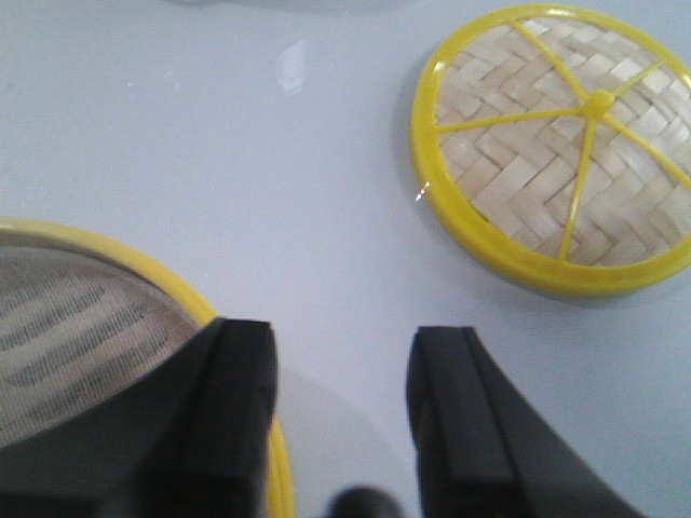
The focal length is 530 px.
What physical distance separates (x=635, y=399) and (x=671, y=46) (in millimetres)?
284

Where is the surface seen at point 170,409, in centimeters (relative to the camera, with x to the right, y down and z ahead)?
(-2.6, 2.6, 7.9)

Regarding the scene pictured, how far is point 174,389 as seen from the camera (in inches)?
3.33

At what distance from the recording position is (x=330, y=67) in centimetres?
37.8

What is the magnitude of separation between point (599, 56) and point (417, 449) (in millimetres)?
345

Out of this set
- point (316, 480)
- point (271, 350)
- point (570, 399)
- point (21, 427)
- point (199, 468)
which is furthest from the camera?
point (570, 399)

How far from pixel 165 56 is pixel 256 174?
0.364 ft

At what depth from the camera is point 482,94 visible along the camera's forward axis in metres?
0.343

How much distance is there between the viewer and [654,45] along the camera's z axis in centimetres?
38.5

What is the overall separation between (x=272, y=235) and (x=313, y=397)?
0.099 m

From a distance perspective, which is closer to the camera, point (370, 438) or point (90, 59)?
point (370, 438)

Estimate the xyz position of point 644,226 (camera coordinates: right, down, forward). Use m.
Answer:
(0.182, -0.005, 0.326)

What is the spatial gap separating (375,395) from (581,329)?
0.440ft

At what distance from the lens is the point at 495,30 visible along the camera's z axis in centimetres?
36.8

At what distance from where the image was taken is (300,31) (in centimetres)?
38.8

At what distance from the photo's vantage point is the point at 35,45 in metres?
0.361

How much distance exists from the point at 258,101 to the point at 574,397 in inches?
10.72

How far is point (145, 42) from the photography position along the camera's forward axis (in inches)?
14.61

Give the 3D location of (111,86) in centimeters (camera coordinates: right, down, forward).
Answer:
(-15.6, -9.9, 35.5)

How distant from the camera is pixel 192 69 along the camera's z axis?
0.367m

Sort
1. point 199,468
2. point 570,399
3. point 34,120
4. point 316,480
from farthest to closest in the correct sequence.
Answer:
point 34,120 > point 570,399 > point 316,480 > point 199,468

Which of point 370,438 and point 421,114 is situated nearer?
point 370,438

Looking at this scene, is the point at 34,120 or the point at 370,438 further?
the point at 34,120
